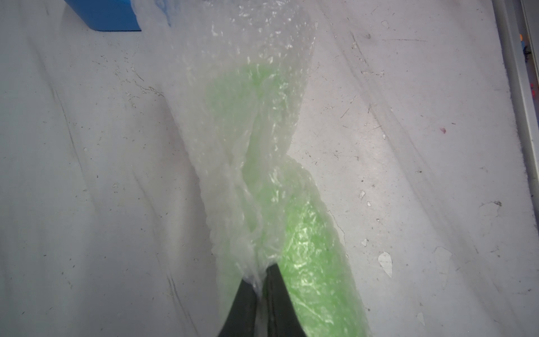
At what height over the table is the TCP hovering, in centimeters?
8.1

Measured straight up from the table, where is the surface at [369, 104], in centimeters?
0.0

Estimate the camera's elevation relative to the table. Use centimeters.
18.3

